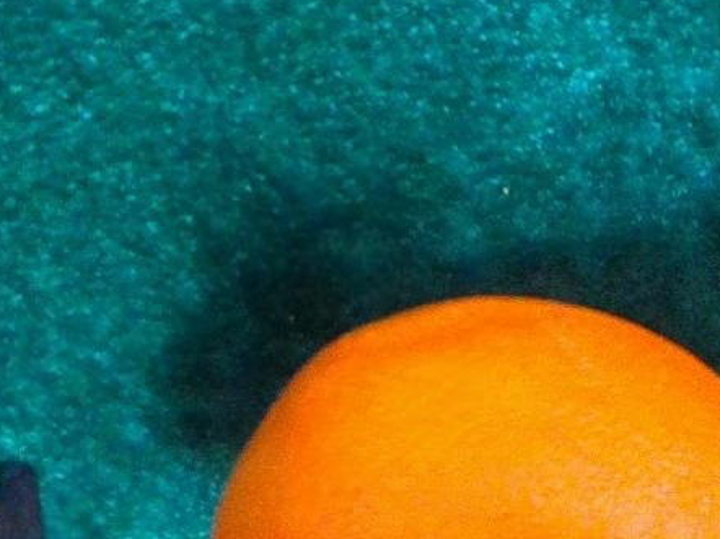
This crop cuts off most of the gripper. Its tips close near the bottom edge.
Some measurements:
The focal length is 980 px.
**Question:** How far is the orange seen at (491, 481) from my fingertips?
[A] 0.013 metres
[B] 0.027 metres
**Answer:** B

